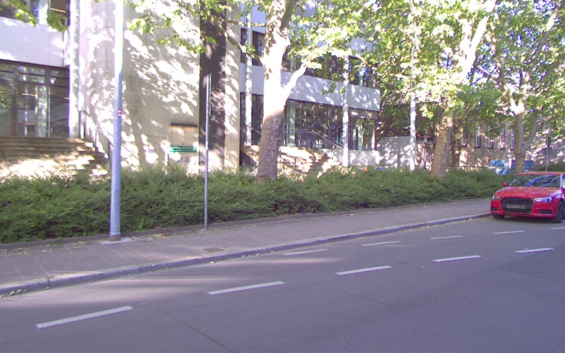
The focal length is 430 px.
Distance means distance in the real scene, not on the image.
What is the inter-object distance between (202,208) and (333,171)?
6.30 m

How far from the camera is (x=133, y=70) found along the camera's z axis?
16367 mm

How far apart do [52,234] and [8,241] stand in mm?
720

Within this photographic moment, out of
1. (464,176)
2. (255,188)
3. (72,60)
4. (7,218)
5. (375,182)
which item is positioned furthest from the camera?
(464,176)

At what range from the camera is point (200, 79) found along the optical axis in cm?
1837

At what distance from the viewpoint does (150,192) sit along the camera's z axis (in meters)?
9.28

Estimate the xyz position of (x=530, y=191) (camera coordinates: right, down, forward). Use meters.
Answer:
(6.99, 0.41, 12.56)

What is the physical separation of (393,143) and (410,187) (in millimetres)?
30262

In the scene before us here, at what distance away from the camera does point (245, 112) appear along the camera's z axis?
2131 cm

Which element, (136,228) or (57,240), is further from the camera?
(136,228)

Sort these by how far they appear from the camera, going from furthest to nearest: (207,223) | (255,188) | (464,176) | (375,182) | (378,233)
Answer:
(464,176) → (375,182) → (255,188) → (378,233) → (207,223)

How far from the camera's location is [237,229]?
9.20 metres

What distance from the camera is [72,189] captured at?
860 cm

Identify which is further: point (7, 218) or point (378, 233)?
point (378, 233)

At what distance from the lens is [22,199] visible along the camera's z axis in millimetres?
7627

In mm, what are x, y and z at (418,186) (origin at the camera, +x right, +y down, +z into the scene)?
(4831, 327, 15681)

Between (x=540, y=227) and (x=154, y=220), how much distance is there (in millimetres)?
9329

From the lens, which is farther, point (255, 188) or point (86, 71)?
point (86, 71)

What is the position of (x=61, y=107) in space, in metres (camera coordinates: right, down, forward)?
(-11.00, -3.31, 21.07)

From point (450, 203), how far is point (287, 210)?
7505 mm

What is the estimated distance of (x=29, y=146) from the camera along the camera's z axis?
46.5ft

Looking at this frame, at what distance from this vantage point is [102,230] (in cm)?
807

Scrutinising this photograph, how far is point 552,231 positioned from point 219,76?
13.7m
